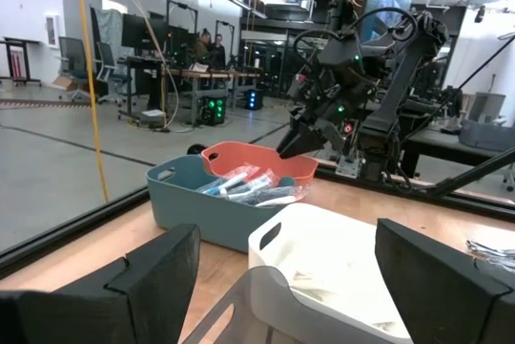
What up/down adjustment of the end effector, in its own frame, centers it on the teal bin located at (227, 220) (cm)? Down 13.2 cm.
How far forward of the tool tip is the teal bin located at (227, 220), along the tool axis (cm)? Roughly 25.3 cm.
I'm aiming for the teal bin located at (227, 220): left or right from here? Left.
